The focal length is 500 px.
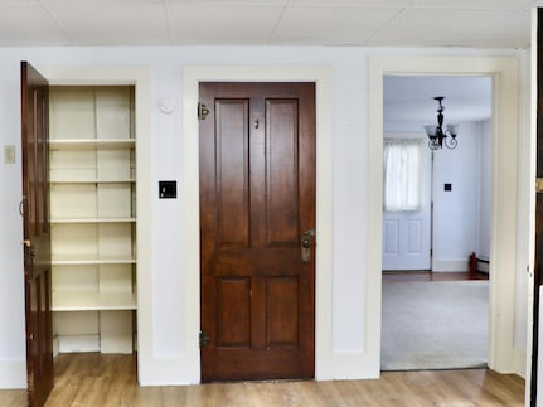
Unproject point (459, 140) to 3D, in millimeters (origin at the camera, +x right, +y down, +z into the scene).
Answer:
(2956, -994, 8160)

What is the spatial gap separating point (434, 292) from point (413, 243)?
188 centimetres

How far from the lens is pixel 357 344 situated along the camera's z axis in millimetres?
3417

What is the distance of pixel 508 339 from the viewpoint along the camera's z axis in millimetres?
3598

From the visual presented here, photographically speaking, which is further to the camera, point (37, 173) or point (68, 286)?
point (68, 286)

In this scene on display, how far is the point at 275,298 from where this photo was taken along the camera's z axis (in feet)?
11.0

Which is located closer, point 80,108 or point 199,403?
point 199,403

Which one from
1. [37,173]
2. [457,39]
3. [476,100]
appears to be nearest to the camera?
[37,173]

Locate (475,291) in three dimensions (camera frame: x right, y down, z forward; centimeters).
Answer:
(255, 111, 645)

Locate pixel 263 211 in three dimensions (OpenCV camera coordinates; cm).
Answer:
(-5, 5, 332)

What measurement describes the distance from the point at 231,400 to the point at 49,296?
1337 mm

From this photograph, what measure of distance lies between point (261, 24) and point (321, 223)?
131cm

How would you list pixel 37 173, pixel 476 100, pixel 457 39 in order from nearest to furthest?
pixel 37 173
pixel 457 39
pixel 476 100

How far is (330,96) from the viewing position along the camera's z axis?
11.0ft

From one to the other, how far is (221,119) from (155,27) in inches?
27.8

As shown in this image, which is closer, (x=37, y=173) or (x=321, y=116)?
(x=37, y=173)

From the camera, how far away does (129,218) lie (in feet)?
11.7

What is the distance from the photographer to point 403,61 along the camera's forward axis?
3.43m

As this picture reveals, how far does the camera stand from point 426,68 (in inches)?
136

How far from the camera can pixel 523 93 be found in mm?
3546

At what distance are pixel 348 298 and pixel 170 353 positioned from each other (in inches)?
49.4

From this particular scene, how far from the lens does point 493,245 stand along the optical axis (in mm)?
3646

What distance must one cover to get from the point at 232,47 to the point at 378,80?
3.27ft
